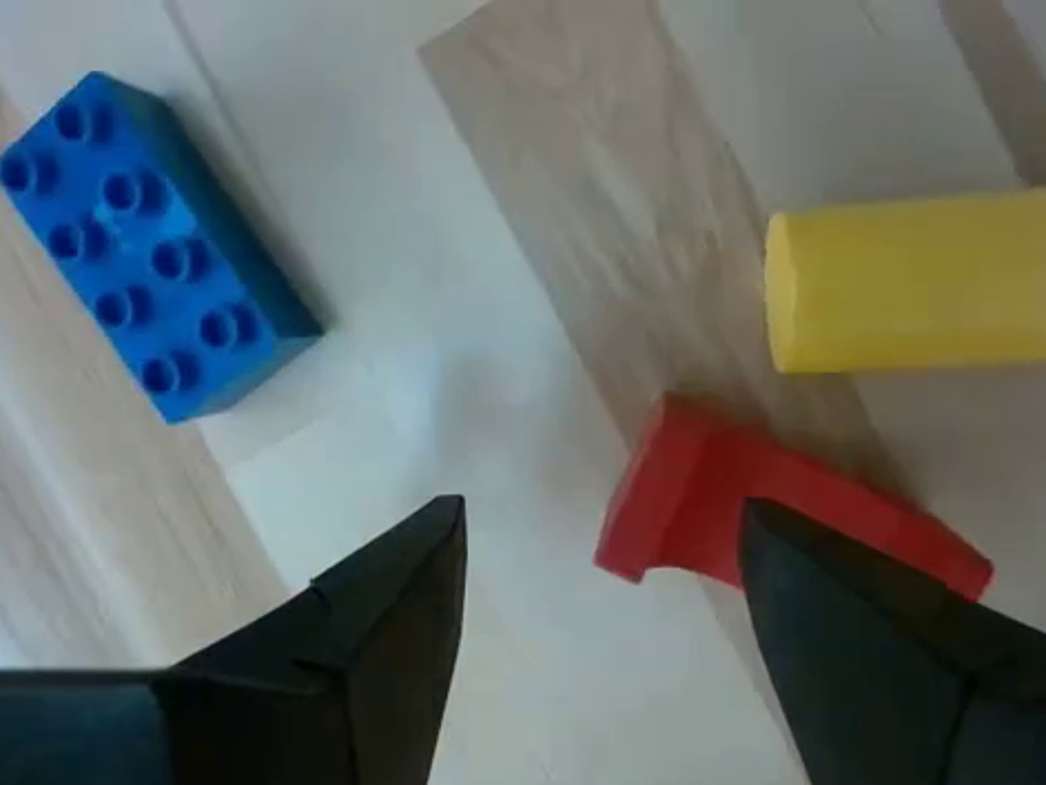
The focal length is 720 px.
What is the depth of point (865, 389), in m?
0.144
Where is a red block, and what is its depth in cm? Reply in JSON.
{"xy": [712, 493], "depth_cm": 13.0}
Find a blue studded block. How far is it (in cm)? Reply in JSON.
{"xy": [156, 245], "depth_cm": 13.8}
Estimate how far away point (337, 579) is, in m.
0.076
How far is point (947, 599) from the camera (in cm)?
7.1
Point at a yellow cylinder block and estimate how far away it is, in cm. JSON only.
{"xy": [978, 276], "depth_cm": 11.2}
